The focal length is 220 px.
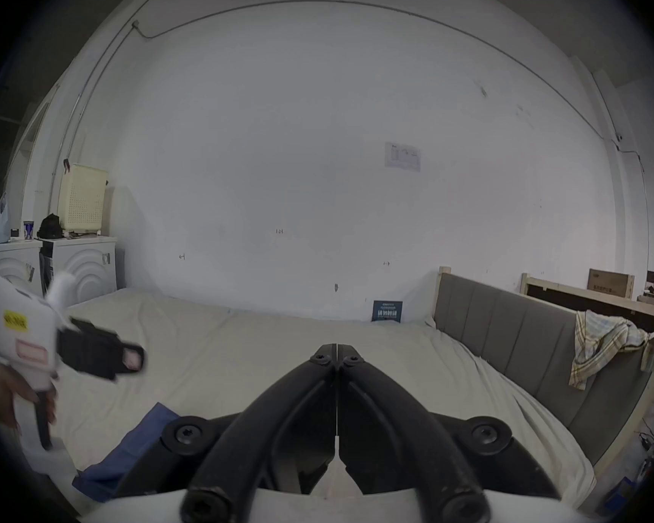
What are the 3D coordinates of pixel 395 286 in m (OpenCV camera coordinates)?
(0.397, 0.146, 1.203)

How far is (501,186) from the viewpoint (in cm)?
114.8

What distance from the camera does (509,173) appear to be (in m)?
1.136

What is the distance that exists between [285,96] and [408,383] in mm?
1602

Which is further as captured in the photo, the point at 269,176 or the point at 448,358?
the point at 269,176

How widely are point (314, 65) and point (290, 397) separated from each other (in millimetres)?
1692

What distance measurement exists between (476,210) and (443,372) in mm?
1084

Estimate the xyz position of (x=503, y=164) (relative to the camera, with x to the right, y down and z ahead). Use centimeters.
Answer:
(130.7, -72.1, 113.0)

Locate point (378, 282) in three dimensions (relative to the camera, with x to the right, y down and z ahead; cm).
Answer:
(29.1, 11.9, 120.0)

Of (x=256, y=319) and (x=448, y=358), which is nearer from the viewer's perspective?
(x=448, y=358)

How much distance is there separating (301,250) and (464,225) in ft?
3.392

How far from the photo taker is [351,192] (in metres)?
1.154

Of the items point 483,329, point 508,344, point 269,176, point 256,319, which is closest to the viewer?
point 508,344

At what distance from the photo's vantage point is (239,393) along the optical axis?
49.1cm

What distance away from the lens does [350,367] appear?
0.087 meters

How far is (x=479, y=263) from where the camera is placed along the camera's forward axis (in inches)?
47.20

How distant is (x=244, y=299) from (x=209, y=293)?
0.238m

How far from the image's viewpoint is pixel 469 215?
117.0cm

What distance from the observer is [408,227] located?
1175mm

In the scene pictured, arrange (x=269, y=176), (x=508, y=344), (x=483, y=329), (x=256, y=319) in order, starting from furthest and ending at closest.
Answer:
(x=269, y=176)
(x=256, y=319)
(x=483, y=329)
(x=508, y=344)

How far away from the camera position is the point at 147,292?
42.22 inches

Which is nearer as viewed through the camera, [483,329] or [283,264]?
[483,329]

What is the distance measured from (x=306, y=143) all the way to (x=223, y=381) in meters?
1.204
